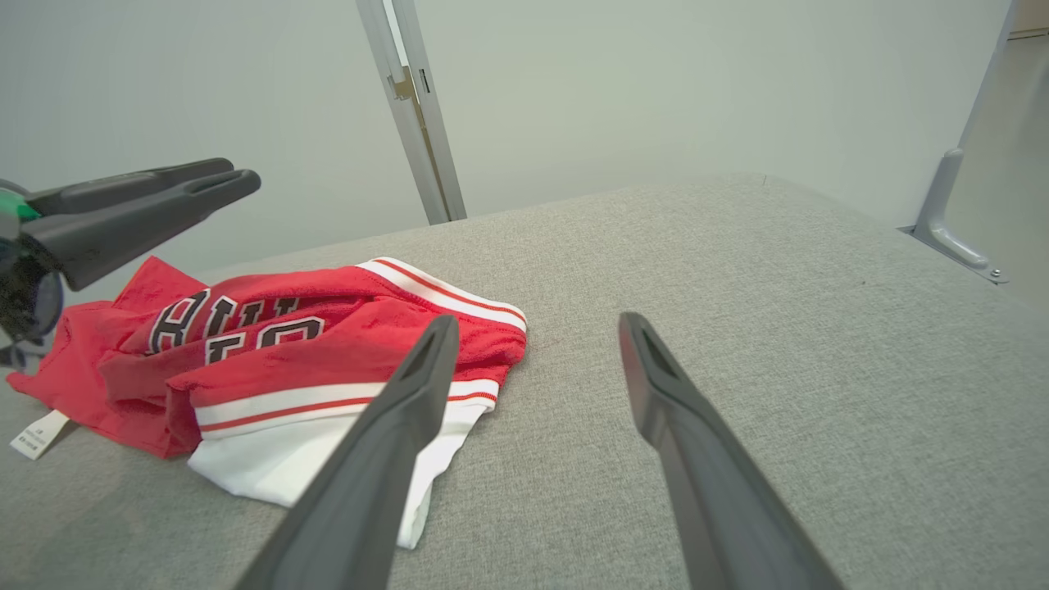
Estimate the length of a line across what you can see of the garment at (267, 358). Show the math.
Physical size ≈ 12.1 cm
Endpoints: (218, 484), (302, 272)
Size in pixels = √((302 - 218)² + (484 - 272)²) = 228 px
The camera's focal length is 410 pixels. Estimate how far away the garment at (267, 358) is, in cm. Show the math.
Depth = focal length × physical size / size in pixels = 410 × 12.1 / 228 = 21.8 cm
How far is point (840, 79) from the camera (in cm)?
68.5
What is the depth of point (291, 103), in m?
0.636
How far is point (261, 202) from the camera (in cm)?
71.3
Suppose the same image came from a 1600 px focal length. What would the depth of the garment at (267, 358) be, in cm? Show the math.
Depth = focal length × physical size / size in pixels = 1600 × 12.1 / 228 = 84.9 cm
